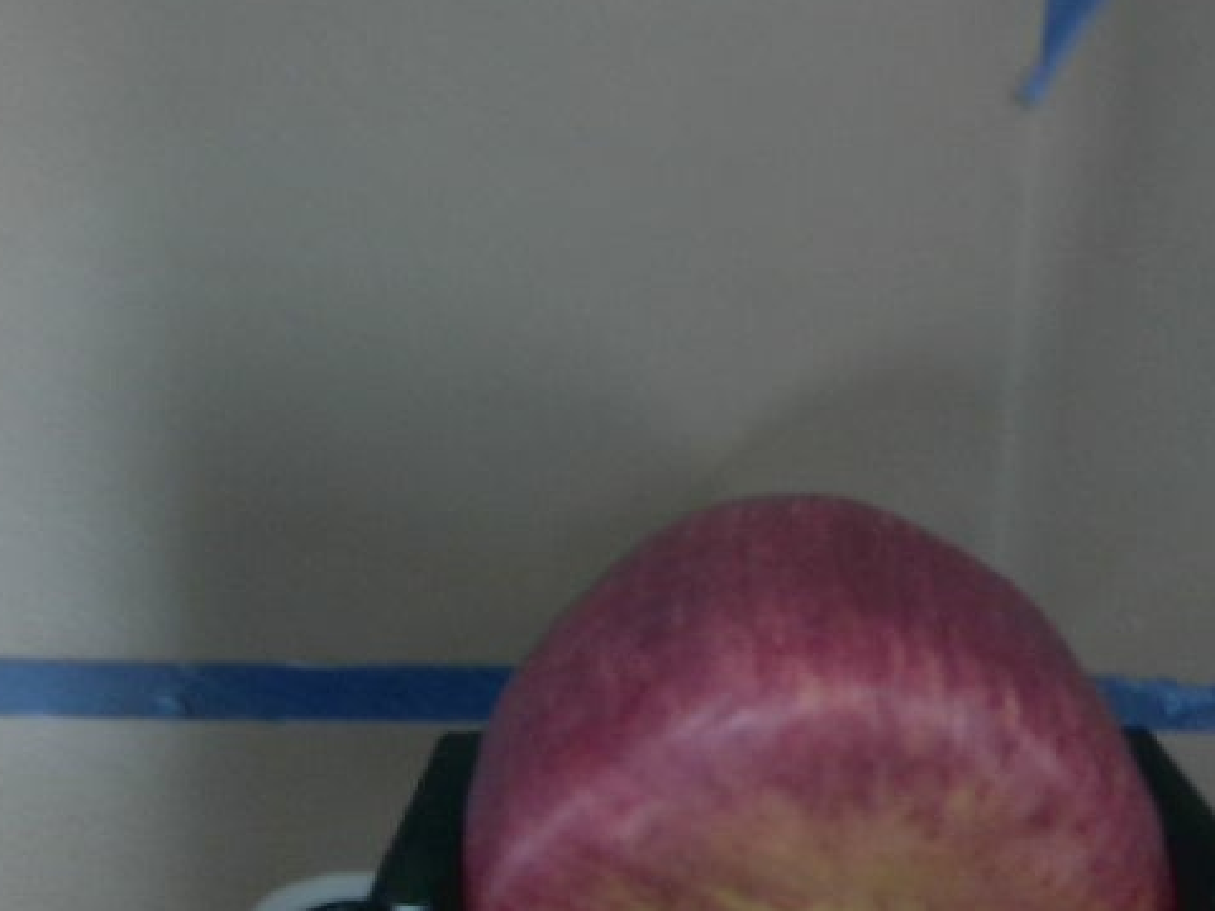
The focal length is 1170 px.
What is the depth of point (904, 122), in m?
0.165
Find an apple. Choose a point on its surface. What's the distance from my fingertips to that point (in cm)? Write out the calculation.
Where the fingertips would meet: at (788, 774), depth ≈ 16.0 cm
Apple: at (801, 735), depth ≈ 11.9 cm
Forward = object depth - fingertip depth = 11.9 - 16.0 = -4.1 cm
Right of the fingertips ≈ -0.2 cm
Down from the fingertips ≈ -1.9 cm
Distance = √(forward² + right² + down²) = √((-4.1)² + (-0.2)² + (-1.9)²) = 4.5 cm
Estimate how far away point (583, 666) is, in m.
0.131
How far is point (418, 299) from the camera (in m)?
0.166
